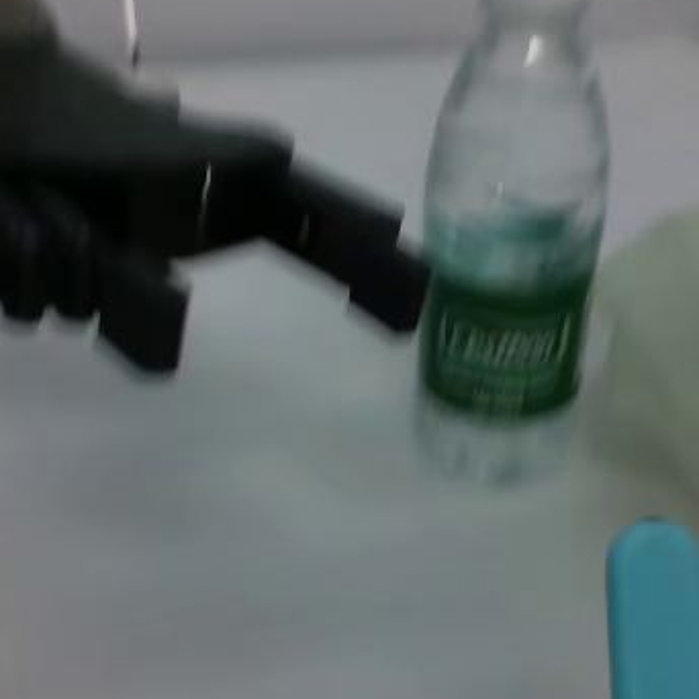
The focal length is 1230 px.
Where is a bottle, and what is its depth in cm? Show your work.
Pixel: (522, 146)
Endpoints: (425, 202), (603, 214)
Size in pixels = √((603 - 425)² + (214 - 202)²) = 178 px
Real size ≈ 5.7 cm
Distance = focal length · real size / size in pixels = 1230 · 5.7 / 178 = 39.4 cm
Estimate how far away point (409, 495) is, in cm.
44.2
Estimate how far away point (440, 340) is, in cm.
41.6
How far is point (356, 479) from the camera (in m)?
0.449
